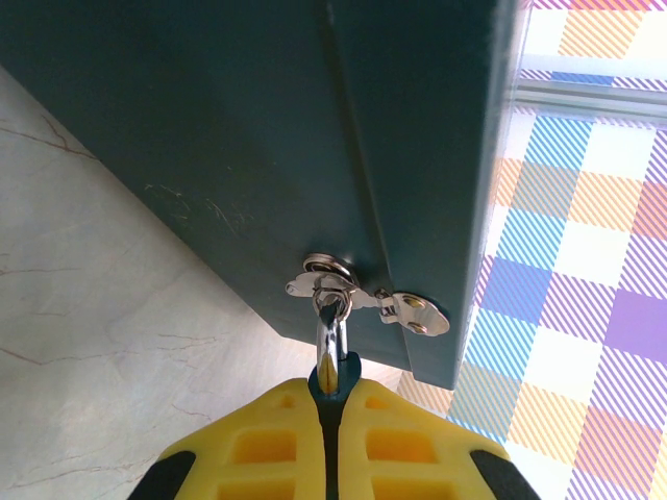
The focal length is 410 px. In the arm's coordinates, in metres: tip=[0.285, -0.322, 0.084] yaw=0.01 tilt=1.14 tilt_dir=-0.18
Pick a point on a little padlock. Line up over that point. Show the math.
Little padlock: at (334, 373)
Spot straight below the gripper: (124, 322)
Error right in the image ≈ 0.001 m
Error up in the image ≈ 0.011 m (measured parallel to the ground, though from here the point appears below the landing spot)
Image right, in the arm's axes = (cos(yaw), sin(yaw)) = (cos(0.01), sin(0.01)) = (1.000, 0.010)
Image up, in the arm's axes = (-sin(yaw), cos(yaw)) = (-0.010, 1.000)
Move = error right × image right + error up × image up = 0.001 × (1.000, 0.010) + 0.011 × (-0.010, 1.000) = (0.001, 0.011) m
Target = tip + move = (0.285, -0.322) + (0.001, 0.011) = (0.286, -0.311) m
Length of the move = √(0.001² + 0.011²) = 0.011 m
Already lined up (within 0.02 m)? 0.011 < 0.02, so yes
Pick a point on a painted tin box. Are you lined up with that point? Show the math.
Painted tin box: at (208, 125)
Spot straight below the gripper: (124, 322)
Error right in the image ≈ 0.002 m
Error up in the image ≈ 0.061 m
Image right, in the arm's axes = (cos(yaw), sin(yaw)) = (cos(0.01), sin(0.01)) = (1.000, 0.010)
Image up, in the arm's axes = (-sin(yaw), cos(yaw)) = (-0.010, 1.000)
Move = error right × image right + error up × image up = 0.002 × (1.000, 0.010) + 0.061 × (-0.010, 1.000) = (0.001, 0.061) m
Target = tip + move = (0.285, -0.322) + (0.001, 0.061) = (0.286, -0.261) m
Length of the move = √(0.001² + 0.061²) = 0.061 m
Lined up (within 0.02 m)? 0.061 ≥ 0.02, so no
